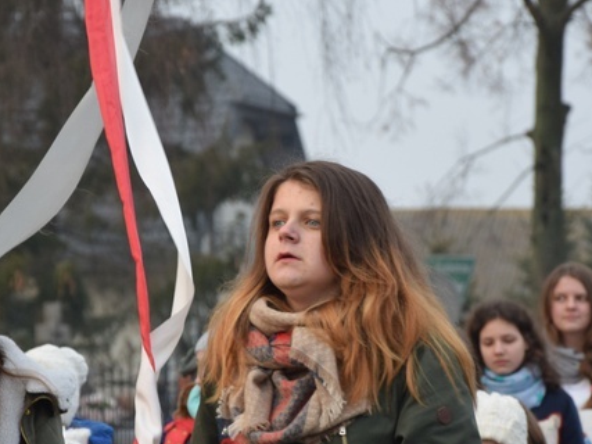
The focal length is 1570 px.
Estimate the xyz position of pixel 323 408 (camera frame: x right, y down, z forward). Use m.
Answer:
(0.05, 0.36, 2.99)

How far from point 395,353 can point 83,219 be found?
15.7 meters

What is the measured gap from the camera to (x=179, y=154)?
54.0ft

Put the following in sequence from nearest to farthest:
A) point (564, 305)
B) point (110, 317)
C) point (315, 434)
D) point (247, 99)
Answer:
1. point (315, 434)
2. point (564, 305)
3. point (247, 99)
4. point (110, 317)

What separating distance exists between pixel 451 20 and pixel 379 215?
1340 centimetres

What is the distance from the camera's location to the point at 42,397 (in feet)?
13.0

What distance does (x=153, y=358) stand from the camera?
310cm

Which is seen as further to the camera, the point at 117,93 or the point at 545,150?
the point at 545,150

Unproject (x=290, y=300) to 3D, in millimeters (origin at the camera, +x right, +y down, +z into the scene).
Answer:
(-12, 163, 3257)

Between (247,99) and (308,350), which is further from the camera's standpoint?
(247,99)

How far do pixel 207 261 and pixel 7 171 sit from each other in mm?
3815

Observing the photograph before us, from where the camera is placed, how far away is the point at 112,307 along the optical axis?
1946 cm

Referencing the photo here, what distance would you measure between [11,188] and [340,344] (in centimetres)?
1112

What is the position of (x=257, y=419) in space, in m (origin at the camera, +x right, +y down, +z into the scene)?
(-0.08, 0.38, 3.04)

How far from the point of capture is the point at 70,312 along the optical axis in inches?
717

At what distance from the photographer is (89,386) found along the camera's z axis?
607 inches

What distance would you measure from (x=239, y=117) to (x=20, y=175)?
7.12 m

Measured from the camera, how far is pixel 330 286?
10.6ft

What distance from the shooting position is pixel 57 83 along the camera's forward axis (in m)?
11.3

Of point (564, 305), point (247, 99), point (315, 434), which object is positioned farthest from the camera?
point (247, 99)

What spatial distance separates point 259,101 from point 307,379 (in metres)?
13.0

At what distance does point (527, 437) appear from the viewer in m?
5.35

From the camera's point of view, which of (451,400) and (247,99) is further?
(247,99)
